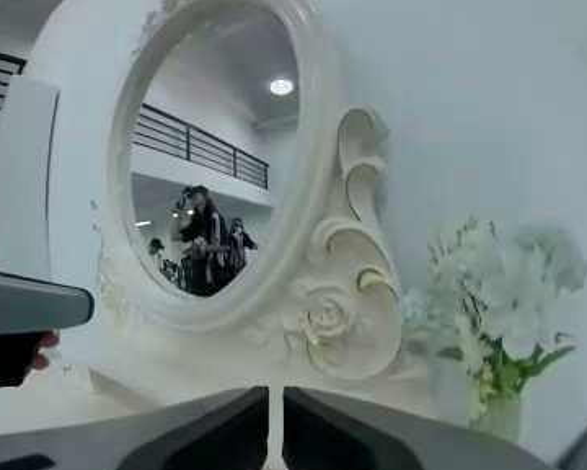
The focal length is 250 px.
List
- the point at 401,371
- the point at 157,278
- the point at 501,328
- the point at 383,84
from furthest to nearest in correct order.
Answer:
the point at 157,278 → the point at 383,84 → the point at 401,371 → the point at 501,328

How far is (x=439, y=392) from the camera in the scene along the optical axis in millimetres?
222

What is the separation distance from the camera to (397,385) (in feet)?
0.783

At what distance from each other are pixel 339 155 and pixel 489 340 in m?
0.220

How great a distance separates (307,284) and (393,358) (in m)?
0.127

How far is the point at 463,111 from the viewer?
251 mm

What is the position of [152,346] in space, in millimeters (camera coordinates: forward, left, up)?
(398, 270, -211)

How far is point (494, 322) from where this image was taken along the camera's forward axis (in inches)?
4.66

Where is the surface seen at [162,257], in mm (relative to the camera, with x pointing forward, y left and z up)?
(442, 257, -40)

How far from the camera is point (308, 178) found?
278 millimetres

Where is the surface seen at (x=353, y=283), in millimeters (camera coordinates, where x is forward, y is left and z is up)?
(267, -67, -53)

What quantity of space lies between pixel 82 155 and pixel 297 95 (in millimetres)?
721

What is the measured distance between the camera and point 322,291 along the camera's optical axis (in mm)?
267

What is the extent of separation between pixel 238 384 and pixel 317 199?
26.2cm

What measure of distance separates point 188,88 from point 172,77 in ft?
0.249

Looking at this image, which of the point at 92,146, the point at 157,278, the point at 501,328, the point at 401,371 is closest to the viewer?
the point at 501,328

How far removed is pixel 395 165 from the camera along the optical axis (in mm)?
278

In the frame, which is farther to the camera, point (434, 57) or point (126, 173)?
point (126, 173)

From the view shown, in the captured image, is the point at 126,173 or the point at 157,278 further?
the point at 126,173

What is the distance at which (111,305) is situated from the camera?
0.462 metres

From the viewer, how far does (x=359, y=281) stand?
0.264 m

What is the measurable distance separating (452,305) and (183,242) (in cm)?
40.9

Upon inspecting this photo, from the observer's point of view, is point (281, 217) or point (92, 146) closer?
point (281, 217)
